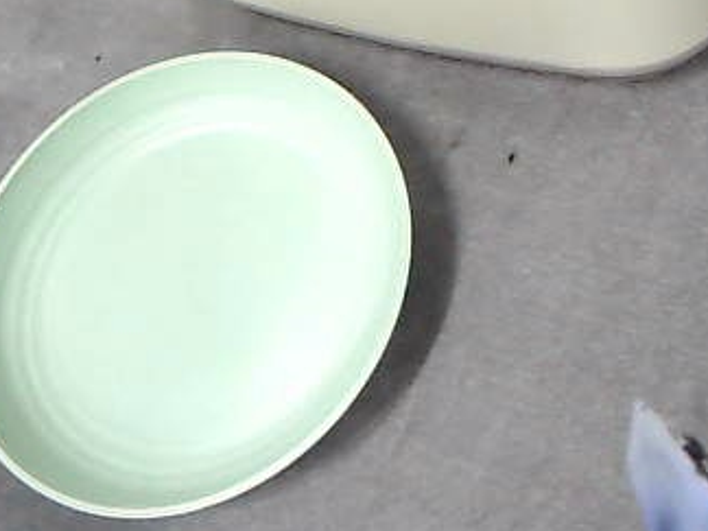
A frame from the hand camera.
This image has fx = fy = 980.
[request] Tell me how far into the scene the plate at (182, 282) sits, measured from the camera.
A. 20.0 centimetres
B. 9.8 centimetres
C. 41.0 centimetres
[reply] C
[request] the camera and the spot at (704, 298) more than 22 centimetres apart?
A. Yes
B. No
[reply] A
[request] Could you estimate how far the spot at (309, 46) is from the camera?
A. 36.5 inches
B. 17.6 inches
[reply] B
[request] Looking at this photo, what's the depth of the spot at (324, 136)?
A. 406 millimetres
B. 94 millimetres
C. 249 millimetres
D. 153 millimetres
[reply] A
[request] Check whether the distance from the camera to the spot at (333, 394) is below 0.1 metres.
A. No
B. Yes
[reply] A
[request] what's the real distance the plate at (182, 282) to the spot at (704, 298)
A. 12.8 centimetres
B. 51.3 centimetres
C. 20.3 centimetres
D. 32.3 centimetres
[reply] C
